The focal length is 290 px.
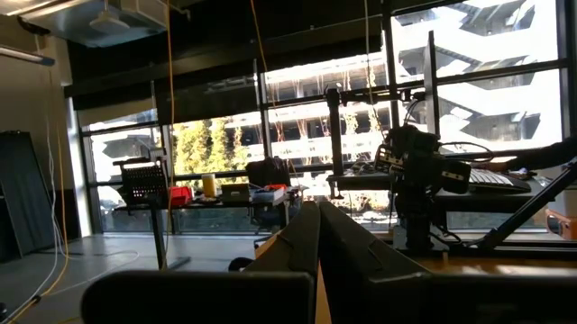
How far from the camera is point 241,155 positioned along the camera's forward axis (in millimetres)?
3530

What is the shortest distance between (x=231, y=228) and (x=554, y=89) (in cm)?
375.1

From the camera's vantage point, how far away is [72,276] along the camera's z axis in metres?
2.999

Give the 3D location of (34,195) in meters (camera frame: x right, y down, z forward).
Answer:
(-3.454, 0.410, 3.897)

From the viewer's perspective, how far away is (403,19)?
2716 mm

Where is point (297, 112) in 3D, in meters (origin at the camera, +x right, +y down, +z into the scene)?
(0.081, -0.590, 3.290)

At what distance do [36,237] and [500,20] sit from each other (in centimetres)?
585.0

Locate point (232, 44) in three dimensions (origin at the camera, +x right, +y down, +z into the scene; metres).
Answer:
(-0.677, -1.397, 3.359)

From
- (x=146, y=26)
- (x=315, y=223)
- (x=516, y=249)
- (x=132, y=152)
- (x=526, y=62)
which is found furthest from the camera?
(x=132, y=152)

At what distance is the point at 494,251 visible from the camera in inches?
27.53

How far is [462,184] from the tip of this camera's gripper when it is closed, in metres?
0.577

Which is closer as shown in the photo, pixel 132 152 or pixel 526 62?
pixel 526 62

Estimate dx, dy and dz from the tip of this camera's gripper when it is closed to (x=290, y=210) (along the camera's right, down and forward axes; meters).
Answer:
(-0.011, 0.415, 2.725)

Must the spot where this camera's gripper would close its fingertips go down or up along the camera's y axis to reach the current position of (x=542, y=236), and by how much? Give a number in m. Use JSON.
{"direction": "down", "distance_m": 0.162}

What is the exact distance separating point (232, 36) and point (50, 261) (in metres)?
3.498

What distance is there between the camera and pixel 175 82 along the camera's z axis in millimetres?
3685

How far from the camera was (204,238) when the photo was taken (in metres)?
3.928

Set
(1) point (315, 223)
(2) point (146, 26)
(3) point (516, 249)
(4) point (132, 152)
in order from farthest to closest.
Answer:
(4) point (132, 152), (2) point (146, 26), (3) point (516, 249), (1) point (315, 223)

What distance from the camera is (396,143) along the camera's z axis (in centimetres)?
65.2

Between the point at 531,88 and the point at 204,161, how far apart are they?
3442 mm

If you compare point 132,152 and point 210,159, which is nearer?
point 210,159

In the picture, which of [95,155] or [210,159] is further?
[95,155]

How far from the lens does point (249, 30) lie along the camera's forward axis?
128.91 inches

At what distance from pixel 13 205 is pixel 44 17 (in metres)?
2.357

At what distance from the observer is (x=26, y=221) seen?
3800 mm

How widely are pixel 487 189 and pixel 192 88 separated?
11.306ft

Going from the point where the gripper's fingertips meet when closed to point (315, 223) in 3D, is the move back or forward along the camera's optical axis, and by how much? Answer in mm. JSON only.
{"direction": "back", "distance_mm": 25}
